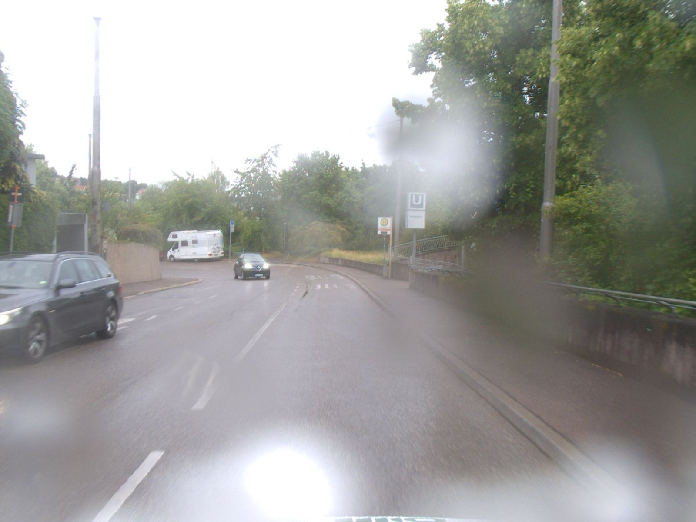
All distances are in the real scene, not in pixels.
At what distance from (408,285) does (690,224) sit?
22.3 metres

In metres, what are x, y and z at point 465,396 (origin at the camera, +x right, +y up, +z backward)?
(1.32, -1.45, -7.87)

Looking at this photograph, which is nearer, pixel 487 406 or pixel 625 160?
pixel 487 406

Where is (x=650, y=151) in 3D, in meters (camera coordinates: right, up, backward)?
(4.26, 1.47, -9.87)

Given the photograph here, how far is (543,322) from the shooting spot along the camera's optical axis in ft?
40.0

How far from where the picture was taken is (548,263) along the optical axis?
12.6 metres

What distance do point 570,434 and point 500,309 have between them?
9.03 meters

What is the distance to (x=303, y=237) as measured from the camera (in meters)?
66.3

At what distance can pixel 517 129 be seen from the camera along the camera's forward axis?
1877 cm

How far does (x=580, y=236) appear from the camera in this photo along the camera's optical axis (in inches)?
616

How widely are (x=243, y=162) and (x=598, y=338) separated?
68.4m

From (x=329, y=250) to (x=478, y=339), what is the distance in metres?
51.5

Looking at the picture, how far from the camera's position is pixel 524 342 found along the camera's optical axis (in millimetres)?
11814

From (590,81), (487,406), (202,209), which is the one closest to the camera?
(487,406)

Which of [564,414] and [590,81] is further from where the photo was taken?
[590,81]

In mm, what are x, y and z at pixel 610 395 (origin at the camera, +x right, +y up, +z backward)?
(2804, -1372, -7491)

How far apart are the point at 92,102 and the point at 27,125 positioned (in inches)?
261

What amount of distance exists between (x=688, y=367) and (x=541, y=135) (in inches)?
405

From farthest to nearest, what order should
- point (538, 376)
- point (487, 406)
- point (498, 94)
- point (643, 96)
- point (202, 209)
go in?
point (202, 209)
point (498, 94)
point (643, 96)
point (538, 376)
point (487, 406)

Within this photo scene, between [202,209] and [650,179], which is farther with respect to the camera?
[202,209]

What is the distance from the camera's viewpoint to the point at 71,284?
11.2 m

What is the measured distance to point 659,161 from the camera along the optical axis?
943cm

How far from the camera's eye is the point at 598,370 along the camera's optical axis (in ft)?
29.8
